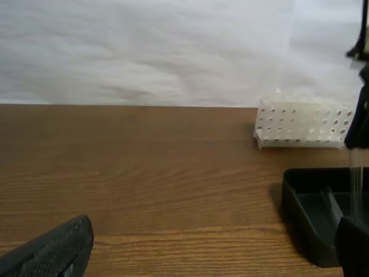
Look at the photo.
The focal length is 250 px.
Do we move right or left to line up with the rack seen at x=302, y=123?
right
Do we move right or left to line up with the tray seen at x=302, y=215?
right
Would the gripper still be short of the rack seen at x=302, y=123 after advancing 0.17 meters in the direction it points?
yes
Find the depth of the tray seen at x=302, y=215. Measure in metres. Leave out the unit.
0.297
